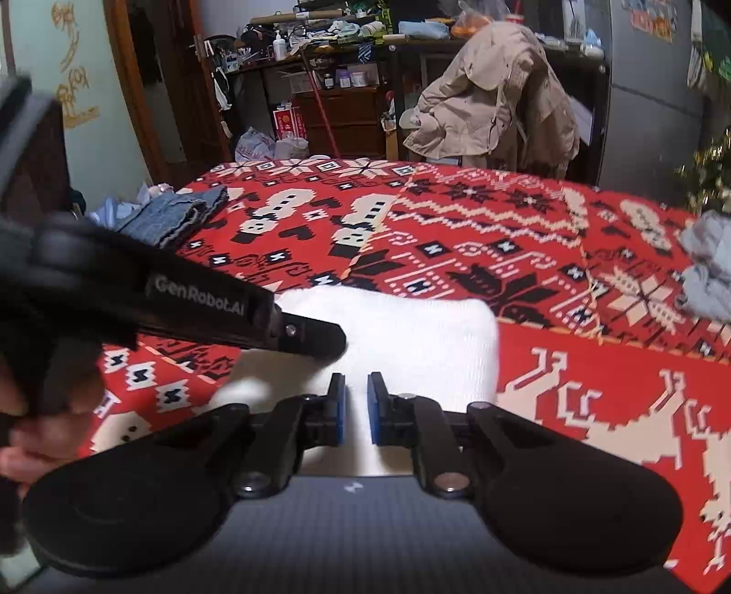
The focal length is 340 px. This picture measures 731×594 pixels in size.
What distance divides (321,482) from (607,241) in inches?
15.26

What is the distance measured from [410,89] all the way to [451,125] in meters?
0.870

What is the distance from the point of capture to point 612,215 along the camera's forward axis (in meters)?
0.333

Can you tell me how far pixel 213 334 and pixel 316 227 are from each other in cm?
29.0

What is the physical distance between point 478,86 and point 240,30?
6.368ft

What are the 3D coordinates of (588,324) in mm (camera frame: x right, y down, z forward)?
(186, 20, 220)

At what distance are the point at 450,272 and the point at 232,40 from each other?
249.2cm

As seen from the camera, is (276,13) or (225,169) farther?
(276,13)

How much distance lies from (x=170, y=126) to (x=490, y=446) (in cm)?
332.4

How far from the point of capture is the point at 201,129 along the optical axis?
83.99 inches

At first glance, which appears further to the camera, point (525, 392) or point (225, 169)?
point (225, 169)

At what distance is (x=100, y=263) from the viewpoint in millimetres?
61

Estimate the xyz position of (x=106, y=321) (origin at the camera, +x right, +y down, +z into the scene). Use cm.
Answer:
(-6.3, 0.6, 7.0)

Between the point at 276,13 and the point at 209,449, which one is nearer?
the point at 209,449

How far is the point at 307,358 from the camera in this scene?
17.8 centimetres

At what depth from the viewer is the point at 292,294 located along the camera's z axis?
0.217 meters

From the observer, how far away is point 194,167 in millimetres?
2388

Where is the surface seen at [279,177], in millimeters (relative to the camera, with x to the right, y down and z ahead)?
(-119, -200, 519)

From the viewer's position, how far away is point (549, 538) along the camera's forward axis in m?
0.036

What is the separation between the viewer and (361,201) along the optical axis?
16.29 inches

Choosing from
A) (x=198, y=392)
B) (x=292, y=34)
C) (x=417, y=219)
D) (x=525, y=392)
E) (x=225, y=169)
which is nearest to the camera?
(x=525, y=392)

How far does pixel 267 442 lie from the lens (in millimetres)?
68

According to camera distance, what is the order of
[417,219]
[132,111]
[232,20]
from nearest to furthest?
[417,219] → [132,111] → [232,20]
